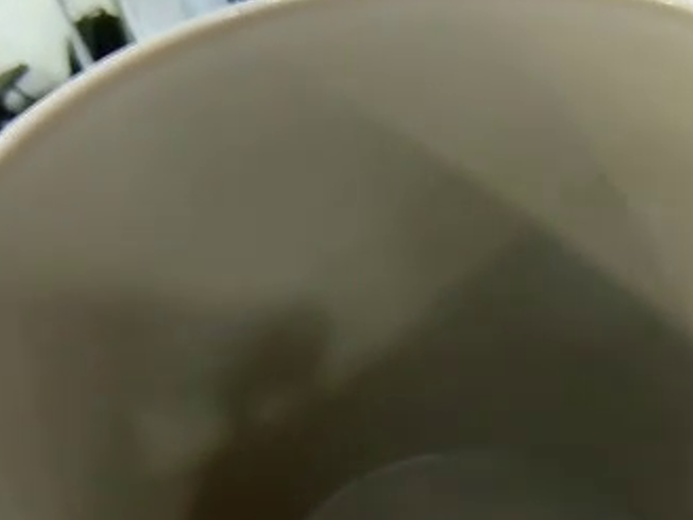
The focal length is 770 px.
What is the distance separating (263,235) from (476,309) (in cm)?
3.9

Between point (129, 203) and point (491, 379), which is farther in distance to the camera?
point (491, 379)

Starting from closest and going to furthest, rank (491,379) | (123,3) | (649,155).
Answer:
(649,155) → (491,379) → (123,3)

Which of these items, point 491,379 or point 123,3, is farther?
point 123,3

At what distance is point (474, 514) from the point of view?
0.462 feet

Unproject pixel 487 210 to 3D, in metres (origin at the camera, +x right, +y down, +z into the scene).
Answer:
(0.023, -0.008, 0.125)

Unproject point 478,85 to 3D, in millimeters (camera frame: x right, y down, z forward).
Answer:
(20, -28, 117)

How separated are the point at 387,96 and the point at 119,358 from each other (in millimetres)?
57

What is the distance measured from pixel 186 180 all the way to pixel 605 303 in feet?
0.230

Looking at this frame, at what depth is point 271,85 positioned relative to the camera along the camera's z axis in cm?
11.6

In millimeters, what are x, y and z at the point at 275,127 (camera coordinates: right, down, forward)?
(-11, -21, 118)

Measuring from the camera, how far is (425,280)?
13.1cm

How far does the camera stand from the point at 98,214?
0.349 feet

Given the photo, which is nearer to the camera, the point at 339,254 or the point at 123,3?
the point at 339,254

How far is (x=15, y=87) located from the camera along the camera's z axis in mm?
3441

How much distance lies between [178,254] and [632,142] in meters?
0.071

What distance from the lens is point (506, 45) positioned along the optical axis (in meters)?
0.113

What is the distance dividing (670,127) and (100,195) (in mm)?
83

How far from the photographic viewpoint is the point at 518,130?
0.388ft

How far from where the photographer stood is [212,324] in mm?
121

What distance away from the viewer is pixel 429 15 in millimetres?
114

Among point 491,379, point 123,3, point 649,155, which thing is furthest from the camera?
point 123,3

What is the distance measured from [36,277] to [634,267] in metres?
0.090
